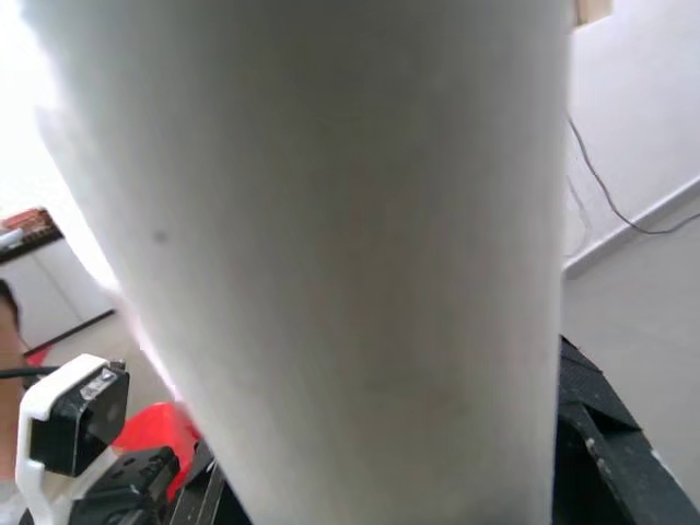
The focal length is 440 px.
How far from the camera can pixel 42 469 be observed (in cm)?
20.7

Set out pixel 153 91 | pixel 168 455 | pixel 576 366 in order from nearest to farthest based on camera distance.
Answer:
pixel 153 91 < pixel 576 366 < pixel 168 455

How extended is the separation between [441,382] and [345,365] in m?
0.013

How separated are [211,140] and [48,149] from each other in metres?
0.019

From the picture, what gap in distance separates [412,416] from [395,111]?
3.8cm

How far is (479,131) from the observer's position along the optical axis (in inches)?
1.77

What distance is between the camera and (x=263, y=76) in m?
0.041

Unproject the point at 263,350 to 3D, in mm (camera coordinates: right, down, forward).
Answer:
(-11, 11, 53)

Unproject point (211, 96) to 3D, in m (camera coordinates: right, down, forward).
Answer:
(-0.013, -0.015, 0.041)

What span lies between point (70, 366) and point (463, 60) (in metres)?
0.254

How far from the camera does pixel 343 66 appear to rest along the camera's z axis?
41mm

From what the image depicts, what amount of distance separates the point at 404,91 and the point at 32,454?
0.249 meters

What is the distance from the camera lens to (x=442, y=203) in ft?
0.153

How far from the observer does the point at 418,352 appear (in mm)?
53

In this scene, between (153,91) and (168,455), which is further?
(168,455)

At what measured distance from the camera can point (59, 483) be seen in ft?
0.715

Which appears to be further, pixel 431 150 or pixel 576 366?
pixel 576 366

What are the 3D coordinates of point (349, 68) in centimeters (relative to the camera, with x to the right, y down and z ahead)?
(0.0, -1.8, 4.1)

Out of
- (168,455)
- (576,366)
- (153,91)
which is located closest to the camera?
(153,91)

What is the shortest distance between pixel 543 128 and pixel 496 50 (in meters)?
0.011

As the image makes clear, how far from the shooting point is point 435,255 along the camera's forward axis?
0.049 m

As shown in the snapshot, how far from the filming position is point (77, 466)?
208 mm
